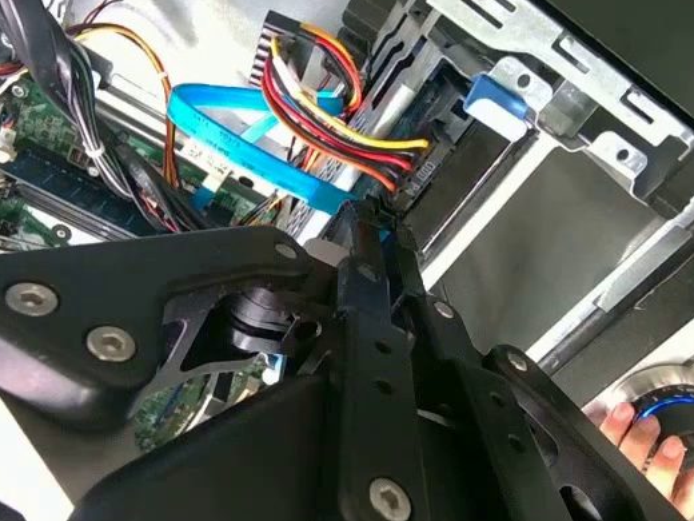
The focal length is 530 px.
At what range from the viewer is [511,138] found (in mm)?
139

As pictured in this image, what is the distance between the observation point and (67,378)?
6.2cm

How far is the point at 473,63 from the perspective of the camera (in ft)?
0.451

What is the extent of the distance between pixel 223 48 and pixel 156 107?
5.0 centimetres

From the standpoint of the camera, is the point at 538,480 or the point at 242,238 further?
the point at 242,238

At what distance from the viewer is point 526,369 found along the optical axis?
117 millimetres

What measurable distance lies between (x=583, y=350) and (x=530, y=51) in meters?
0.090

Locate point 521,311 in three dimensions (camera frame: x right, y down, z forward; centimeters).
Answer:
(7.3, 2.2, 22.3)

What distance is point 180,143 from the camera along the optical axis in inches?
10.49

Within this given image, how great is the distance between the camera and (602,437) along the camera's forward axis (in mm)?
105

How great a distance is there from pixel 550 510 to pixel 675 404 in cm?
37.8

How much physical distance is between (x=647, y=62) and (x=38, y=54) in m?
0.179

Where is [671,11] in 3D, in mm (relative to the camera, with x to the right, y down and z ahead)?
(68, -52, 113)

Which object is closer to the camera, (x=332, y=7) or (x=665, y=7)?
(x=665, y=7)

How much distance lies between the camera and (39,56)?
174 millimetres

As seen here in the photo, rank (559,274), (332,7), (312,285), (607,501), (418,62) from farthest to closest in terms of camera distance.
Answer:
(332,7), (559,274), (418,62), (312,285), (607,501)

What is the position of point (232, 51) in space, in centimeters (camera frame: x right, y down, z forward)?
(-6.0, -11.0, 27.9)

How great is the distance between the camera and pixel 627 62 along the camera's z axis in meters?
0.118

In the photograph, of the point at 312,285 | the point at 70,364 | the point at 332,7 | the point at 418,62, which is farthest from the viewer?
the point at 332,7

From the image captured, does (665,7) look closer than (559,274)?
Yes

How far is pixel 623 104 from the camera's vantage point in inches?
5.01

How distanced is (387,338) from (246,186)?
9.21 inches

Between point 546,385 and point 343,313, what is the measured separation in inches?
1.95
